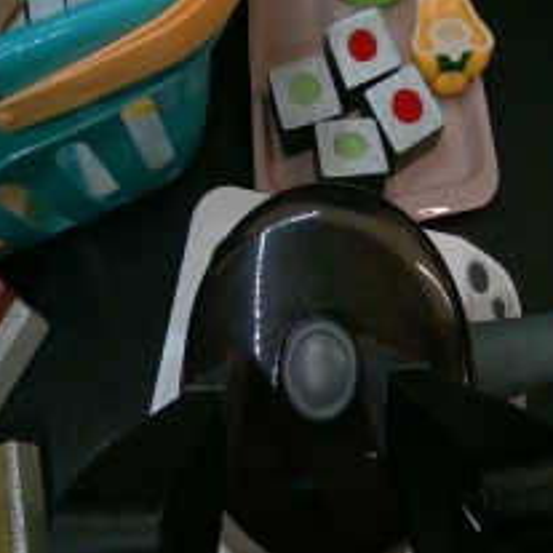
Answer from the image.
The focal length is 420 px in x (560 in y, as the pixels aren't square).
What's the depth of pixel 142,535 in this frame? Answer in a sentence.
The camera sees pixel 142,535 at a depth of 68 mm.
Depth of pixel 519,207 from the viewer? Answer in a sentence.
Along the camera's viewing axis, pixel 519,207 is 263 mm out.
Please compute the straight-line distance between pixel 142,535 and pixel 519,207. Answer in a sentence.
The Euclidean distance from pixel 142,535 to pixel 519,207 measures 272 mm.
For this image, determine the depth of pixel 506,490. Answer in a sentence.
The depth of pixel 506,490 is 69 mm.
Where along the depth axis is pixel 386,490, counting from the camera? Answer in a sentence.
From the viewpoint of this photo, pixel 386,490 is 137 mm away.
Could you tell me how far apart pixel 506,490 and pixel 514,482 really are? Answer in a sentence.
Measured in 3D, the distance from pixel 506,490 to pixel 514,482 is 2 mm.
Tell me the distance from the camera to pixel 511,476. Answer in a sentence.
Pixel 511,476 appears at a camera distance of 70 mm.
